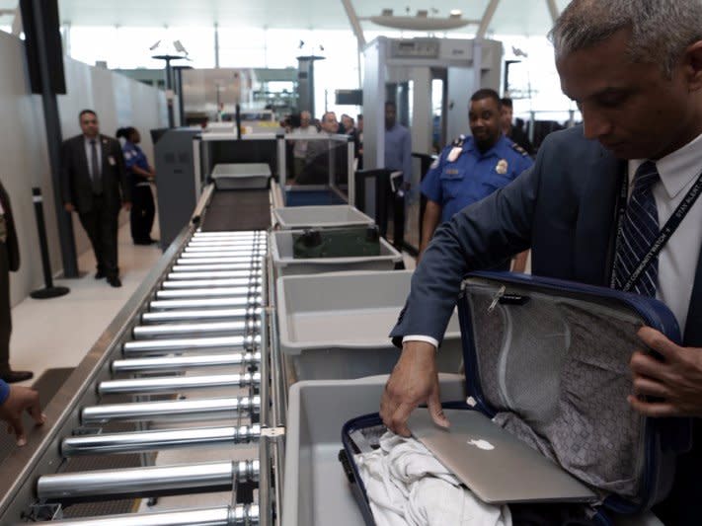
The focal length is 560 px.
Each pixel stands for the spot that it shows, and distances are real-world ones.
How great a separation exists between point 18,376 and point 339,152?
309cm

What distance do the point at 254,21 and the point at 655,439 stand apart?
1896cm

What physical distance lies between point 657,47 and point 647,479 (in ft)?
1.91

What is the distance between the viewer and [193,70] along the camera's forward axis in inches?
338

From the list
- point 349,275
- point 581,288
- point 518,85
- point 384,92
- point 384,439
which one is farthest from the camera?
point 518,85

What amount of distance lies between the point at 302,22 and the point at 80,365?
18326 mm

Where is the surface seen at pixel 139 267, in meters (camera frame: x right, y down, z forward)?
(-2.52, 0.06, 6.72)

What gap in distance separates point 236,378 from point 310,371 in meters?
0.23

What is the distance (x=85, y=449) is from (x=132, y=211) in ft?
23.7

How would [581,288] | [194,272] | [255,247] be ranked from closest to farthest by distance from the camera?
[581,288] < [194,272] < [255,247]

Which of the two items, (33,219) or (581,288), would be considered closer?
(581,288)

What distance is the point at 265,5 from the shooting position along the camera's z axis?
1598cm

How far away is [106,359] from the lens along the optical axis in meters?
1.48

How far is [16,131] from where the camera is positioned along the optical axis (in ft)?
17.6

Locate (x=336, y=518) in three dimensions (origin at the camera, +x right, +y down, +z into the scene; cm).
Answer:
(-2, 43, 94)

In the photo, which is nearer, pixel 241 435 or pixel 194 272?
pixel 241 435

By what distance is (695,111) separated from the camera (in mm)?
826

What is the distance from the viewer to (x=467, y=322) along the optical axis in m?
1.16

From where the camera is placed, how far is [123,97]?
1003 cm

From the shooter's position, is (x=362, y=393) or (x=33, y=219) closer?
(x=362, y=393)

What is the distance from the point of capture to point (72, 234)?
6.12 metres

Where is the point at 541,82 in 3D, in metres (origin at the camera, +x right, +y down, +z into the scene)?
(5.04, -4.78, 14.89)

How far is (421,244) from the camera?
3.90 metres
